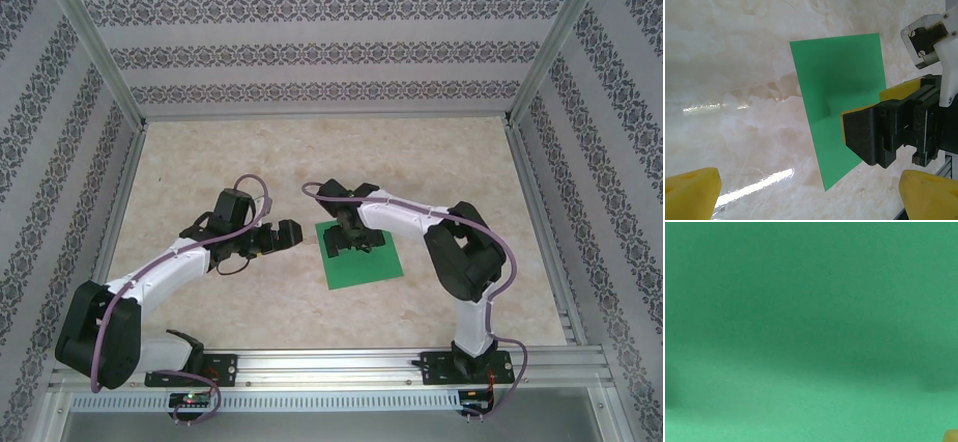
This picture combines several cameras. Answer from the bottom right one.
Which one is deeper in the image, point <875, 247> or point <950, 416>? point <950, 416>
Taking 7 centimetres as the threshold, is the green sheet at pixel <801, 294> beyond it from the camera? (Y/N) Y
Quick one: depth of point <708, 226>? about 8.9 centimetres
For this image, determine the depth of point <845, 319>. about 10.3 centimetres
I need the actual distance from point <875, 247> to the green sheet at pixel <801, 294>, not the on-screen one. about 2.7 centimetres
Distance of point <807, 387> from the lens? about 11.0 centimetres
